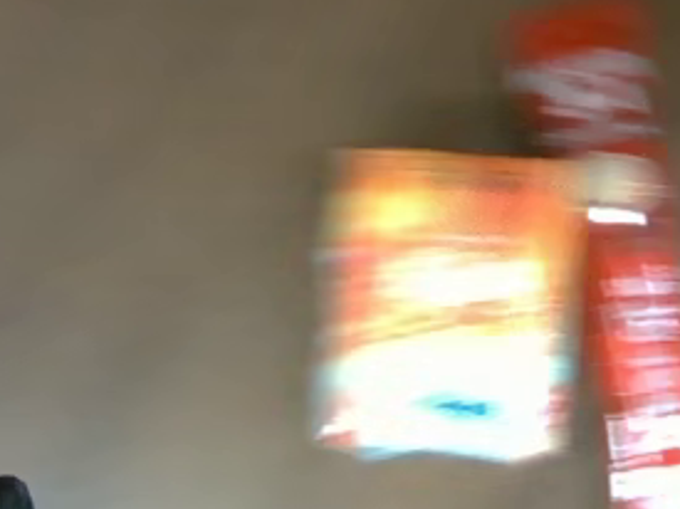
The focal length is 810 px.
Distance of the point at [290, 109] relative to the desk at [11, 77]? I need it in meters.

Approximately 0.078 m.

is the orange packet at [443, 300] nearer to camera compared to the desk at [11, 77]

Yes.

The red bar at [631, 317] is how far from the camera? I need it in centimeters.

Approximately 20.9 cm.

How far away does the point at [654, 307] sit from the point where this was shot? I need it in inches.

Approximately 8.3 in.

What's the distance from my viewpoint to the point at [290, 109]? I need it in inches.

Approximately 8.9 in.

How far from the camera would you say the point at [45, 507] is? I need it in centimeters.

Approximately 22.5 cm.

